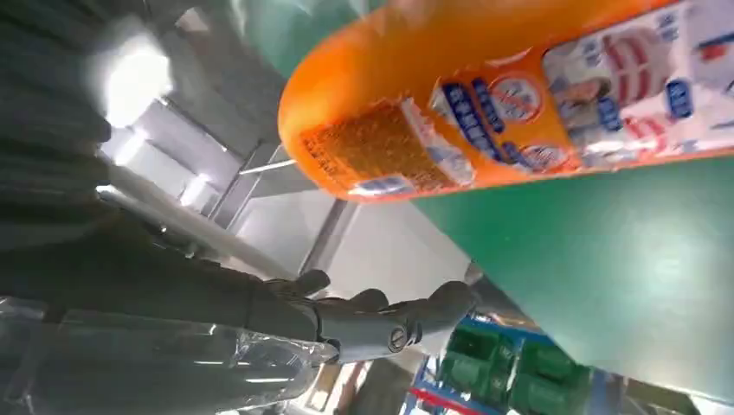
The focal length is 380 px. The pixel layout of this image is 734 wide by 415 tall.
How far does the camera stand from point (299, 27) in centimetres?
19.2

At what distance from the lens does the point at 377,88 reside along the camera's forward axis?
0.434ft

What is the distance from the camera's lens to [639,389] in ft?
6.262

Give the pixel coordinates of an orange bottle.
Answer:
(485,113)

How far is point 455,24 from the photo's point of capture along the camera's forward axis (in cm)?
10.6

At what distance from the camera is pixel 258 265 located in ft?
2.834

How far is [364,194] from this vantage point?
0.185m
